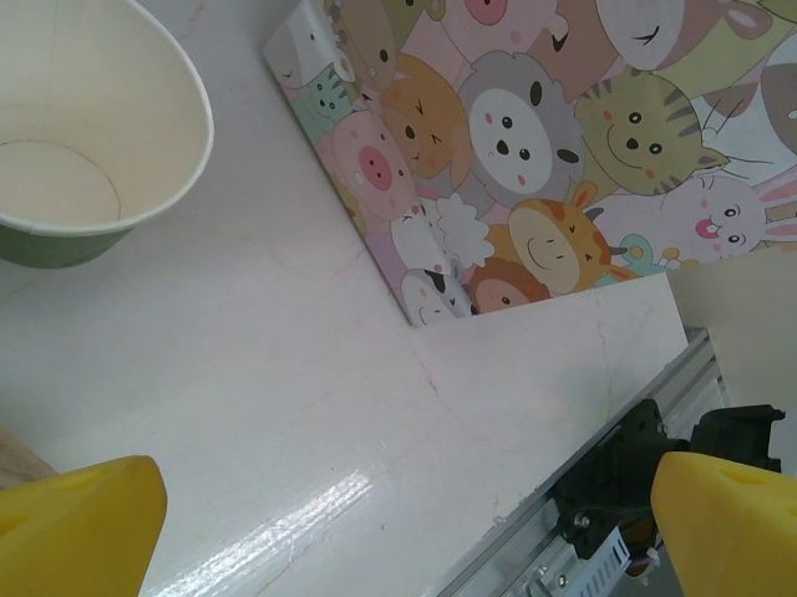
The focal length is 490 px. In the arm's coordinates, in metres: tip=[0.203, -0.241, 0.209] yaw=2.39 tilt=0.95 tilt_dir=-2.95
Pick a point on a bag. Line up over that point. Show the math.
Bag: at (561, 162)
Spot straight below the gripper: (160, 452)
Error right in the picture ≈ 0.121 m
Error up in the picture ≈ 0.127 m
Picture right, in the arm's axes = (cos(yaw), sin(yaw)) = (cos(2.39), sin(2.39)) = (-0.731, 0.683)
Picture up, in the arm's axes = (-sin(yaw), cos(yaw)) = (-0.683, -0.731)
Move = error right × picture right + error up × picture up = 0.121 × (-0.731, 0.683) + 0.127 × (-0.683, -0.731) = (-0.175, -0.010) m
Goal = tip + move = (0.203, -0.241) + (-0.175, -0.010) = (0.028, -0.251) m
Length of the move = √((-0.175)² + (-0.010)²) = 0.175 m
Lined up to begin with (within 0.02 m)? 0.175 ≥ 0.02, so no
